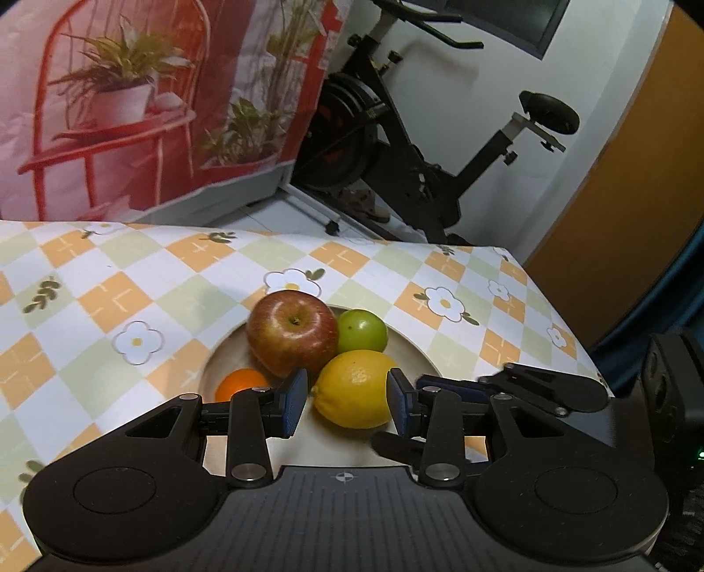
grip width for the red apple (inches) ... 2.5
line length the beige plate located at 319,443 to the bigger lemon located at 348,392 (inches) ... 2.1
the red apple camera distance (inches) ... 8.4
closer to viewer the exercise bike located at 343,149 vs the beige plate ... beige plate
